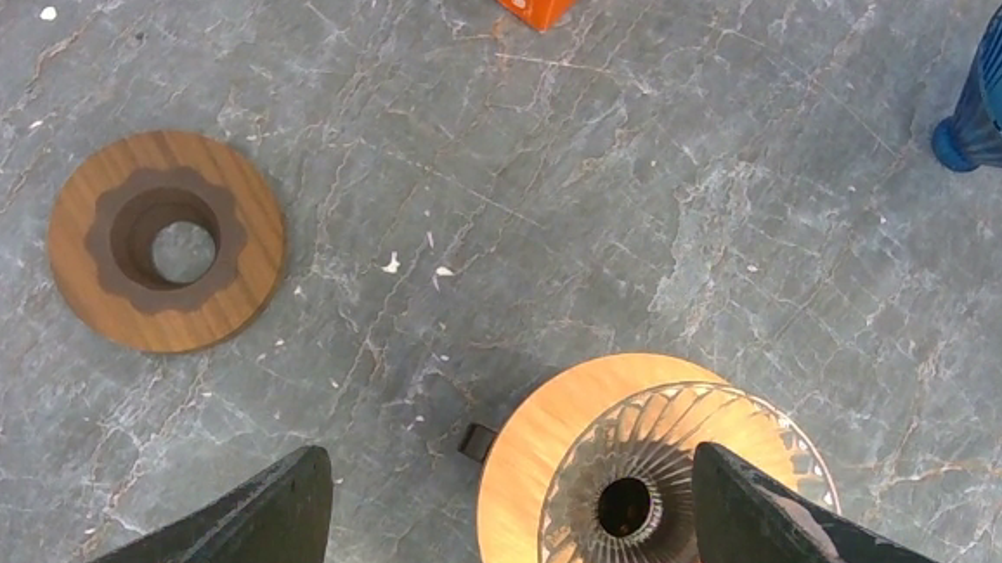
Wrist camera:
A gripper closing on the round wooden collar @ (x=167, y=177) needs an opening of about 100 mm.
Relative to the camera, the round wooden collar @ (x=167, y=177) sits at a depth of 330 mm.
